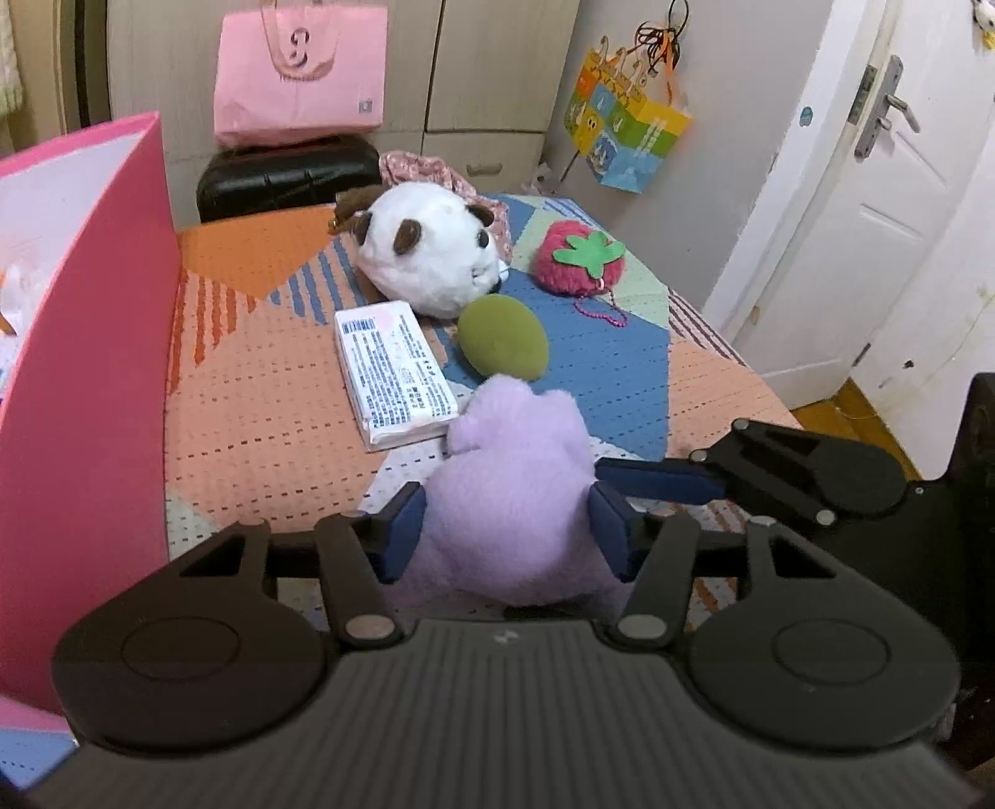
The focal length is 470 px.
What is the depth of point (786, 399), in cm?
122.5
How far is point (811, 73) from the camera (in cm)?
46.7
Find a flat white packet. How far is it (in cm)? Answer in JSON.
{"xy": [391, 373], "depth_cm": 20.1}
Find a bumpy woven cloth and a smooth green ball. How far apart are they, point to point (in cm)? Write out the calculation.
Bumpy woven cloth: at (261, 398), depth ~ 20.3 cm
Smooth green ball: at (504, 346), depth ~ 21.4 cm
Offset in the image plane ~ 11.9 cm
Depth offset = 21.4 - 20.3 = 1.1 cm
Straight-line distance = sqrt(offset in the image plane**2 + depth offset**2) = sqrt(11.9**2 + 1.1**2) = 12.0 cm
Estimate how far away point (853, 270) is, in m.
0.840
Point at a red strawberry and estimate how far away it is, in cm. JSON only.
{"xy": [580, 258], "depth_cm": 28.6}
